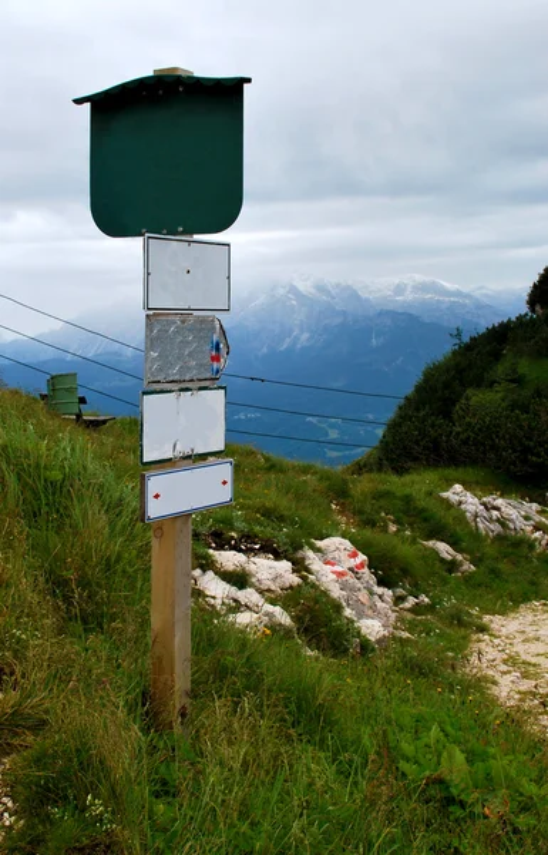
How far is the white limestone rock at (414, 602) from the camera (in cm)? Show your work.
Edge pixels: (398, 607), (428, 597)
Real span ≈ 38.1 cm
Span in pixels = √((428 − 398)² + (607 − 597)²) = 32 px
Focal length ≈ 760 px
Distance = focal length × real span / span in pixels = 760 × 38.1 / 32 = 904.9 cm
